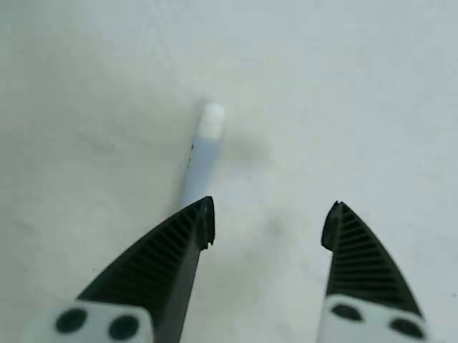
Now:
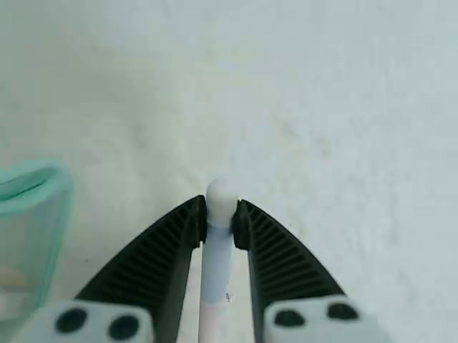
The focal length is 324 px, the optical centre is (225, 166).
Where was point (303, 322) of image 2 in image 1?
on the gripper
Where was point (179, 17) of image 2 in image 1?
out of view
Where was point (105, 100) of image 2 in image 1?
out of view
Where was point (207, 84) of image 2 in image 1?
out of view
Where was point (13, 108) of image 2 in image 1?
out of view
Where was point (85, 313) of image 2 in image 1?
on the gripper
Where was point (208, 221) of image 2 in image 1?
moved
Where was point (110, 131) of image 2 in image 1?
out of view
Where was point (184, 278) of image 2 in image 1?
on the gripper
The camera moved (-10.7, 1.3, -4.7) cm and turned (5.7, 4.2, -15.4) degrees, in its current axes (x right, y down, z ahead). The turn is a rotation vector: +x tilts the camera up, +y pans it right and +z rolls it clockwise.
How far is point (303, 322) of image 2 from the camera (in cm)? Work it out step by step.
Match in image 1: it moves with the camera, so can't triangulate
Depth by eye ~ 7.8 cm
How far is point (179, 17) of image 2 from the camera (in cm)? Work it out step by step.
Match in image 1: out of view, so can't triangulate
Depth by eye ~ 19.3 cm
